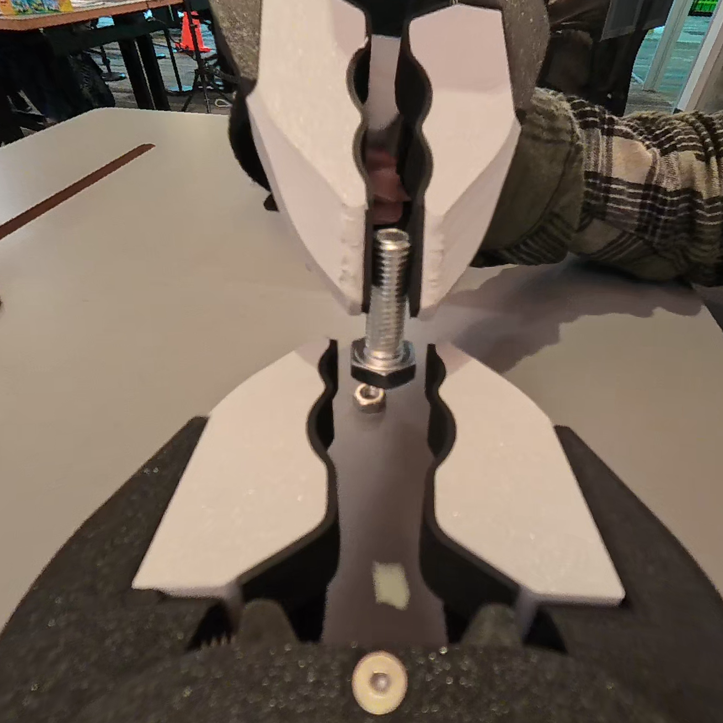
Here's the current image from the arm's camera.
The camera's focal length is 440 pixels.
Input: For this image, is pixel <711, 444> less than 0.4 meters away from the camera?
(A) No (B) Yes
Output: B
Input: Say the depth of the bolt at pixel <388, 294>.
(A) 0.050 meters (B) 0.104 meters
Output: B
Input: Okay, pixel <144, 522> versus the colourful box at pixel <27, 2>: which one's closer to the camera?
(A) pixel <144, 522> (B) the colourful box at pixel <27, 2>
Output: A
